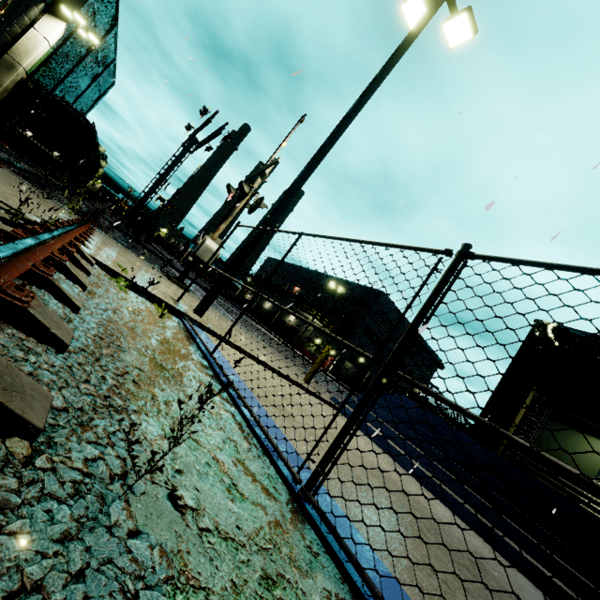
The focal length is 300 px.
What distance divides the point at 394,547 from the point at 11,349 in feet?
9.05

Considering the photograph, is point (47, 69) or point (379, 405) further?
point (47, 69)

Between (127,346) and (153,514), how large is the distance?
5.45ft

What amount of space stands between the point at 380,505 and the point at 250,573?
2.23 meters

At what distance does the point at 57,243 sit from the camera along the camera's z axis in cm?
318

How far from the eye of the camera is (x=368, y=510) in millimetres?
2641

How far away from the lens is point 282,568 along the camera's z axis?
1.35 m

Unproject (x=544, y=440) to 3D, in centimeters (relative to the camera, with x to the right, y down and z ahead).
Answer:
(749, 430, 920)

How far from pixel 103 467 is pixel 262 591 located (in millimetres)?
780

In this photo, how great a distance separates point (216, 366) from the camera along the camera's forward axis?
3736 millimetres

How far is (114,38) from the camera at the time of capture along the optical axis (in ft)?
100

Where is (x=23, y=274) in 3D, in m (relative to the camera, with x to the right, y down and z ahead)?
(-1.87, -0.18, 2.04)

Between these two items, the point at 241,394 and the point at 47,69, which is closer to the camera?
the point at 241,394

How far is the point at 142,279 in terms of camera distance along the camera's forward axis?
5484 millimetres

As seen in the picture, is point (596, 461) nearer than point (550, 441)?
Yes

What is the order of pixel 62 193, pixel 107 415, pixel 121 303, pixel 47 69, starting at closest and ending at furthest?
pixel 107 415, pixel 121 303, pixel 62 193, pixel 47 69

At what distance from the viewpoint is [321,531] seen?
1.79 m

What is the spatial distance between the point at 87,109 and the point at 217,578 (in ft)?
181

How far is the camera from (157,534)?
109cm

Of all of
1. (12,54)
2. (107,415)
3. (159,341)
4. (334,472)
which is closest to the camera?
(107,415)

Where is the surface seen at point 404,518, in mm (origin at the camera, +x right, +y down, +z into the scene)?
(1085, 2273, 3115)

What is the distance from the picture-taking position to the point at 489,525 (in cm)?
512

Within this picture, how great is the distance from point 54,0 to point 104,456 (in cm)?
3256
